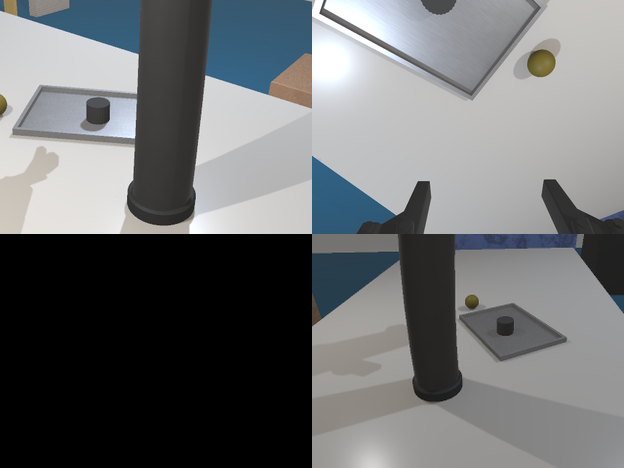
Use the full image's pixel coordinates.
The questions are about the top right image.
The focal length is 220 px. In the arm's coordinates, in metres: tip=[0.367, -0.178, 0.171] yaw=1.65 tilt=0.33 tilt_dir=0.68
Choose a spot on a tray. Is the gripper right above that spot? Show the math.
Tray: at (438, 39)
Spot straight below the gripper: (443, 49)
Gap right in the picture ≈ -0.005 m
Gap up in the picture ≈ 0.012 m
Picture right, in the arm's axes = (cos(yaw), sin(yaw)) = (cos(1.65), sin(1.65)) = (-0.079, 0.997)
Picture up, in the arm's axes = (-sin(yaw), cos(yaw)) = (-0.997, -0.079)
Move = gap right × picture right + gap up × picture up = -0.005 × (-0.079, 0.997) + 0.012 × (-0.997, -0.079) = (-0.012, -0.006) m
Target = tip + move = (0.367, -0.178) + (-0.012, -0.006) = (0.355, -0.184) m
Distance to move = √((-0.012)² + (-0.006)²) = 0.013 m
Lined up (within 0.02 m)? 0.013 < 0.02, so yes
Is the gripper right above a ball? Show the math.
Ball: at (541, 63)
Spot straight below the gripper: (443, 49)
Gap right in the picture ≈ 0.132 m
Gap up in the picture ≈ -0.018 m
Picture right, in the arm's axes = (cos(yaw), sin(yaw)) = (cos(1.65), sin(1.65)) = (-0.079, 0.997)
Picture up, in the arm's axes = (-sin(yaw), cos(yaw)) = (-0.997, -0.079)
Move = gap right × picture right + gap up × picture up = 0.132 × (-0.079, 0.997) + (-0.018) × (-0.997, -0.079) = (0.008, 0.133) m
Target = tip + move = (0.367, -0.178) + (0.008, 0.133) = (0.375, -0.045) m
Distance to move = √(0.008² + 0.133²) = 0.133 m
Lined up (within 0.02 m)? 0.133 ≥ 0.02, so no
